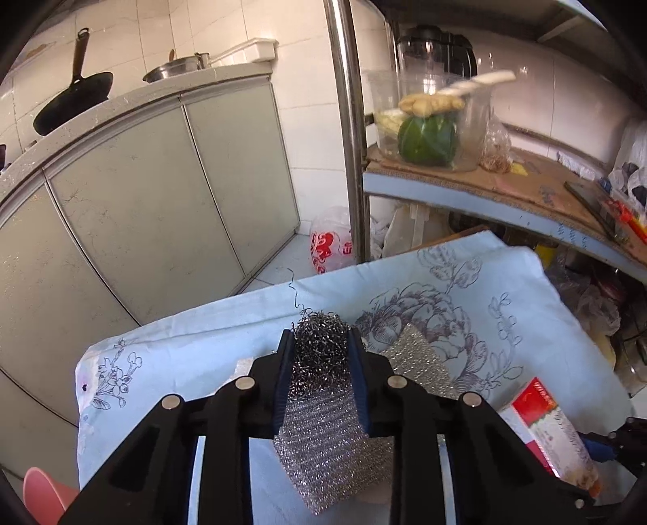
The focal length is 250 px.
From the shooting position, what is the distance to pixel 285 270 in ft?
3.276

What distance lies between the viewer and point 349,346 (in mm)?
113

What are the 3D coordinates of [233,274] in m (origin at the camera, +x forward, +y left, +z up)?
(0.840, 0.308, 0.000)

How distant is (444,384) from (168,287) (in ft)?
2.276

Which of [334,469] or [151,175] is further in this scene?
[151,175]

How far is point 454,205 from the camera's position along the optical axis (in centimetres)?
33.4

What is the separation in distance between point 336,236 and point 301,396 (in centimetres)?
70.8

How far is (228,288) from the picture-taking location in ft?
2.733

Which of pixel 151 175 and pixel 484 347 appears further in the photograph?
pixel 151 175

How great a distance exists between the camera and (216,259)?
75.6cm

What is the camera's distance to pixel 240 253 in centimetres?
85.1

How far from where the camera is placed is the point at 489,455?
3.9 cm

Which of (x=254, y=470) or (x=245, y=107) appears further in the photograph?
(x=245, y=107)

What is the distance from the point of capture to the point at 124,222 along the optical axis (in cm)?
44.6

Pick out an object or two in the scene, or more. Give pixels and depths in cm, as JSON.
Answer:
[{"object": "pale blue flowered cloth", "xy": [465, 291], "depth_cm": 19.9}, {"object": "cardboard-lined shelf", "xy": [485, 182], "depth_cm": 30.1}, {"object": "printed plastic bag", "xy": [330, 242], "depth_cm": 80.4}, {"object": "grey steel wool ball", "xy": [320, 355], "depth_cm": 14.4}]

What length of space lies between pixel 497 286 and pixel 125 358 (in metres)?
0.373

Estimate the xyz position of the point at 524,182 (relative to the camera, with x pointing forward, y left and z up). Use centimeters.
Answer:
(29.6, -34.2, 15.5)

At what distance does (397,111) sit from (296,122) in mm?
593
